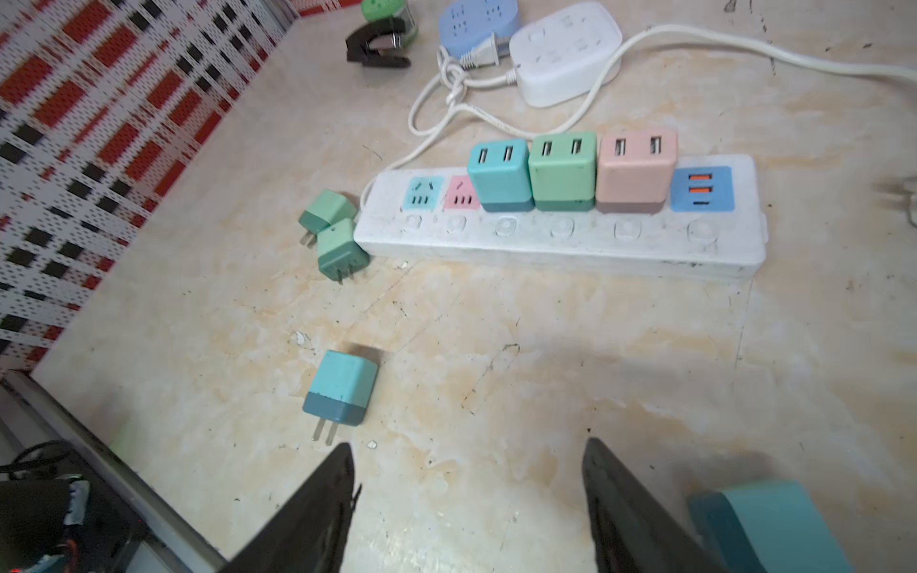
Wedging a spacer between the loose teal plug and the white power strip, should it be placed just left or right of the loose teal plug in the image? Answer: right
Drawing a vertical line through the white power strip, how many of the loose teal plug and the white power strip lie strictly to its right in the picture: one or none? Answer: none
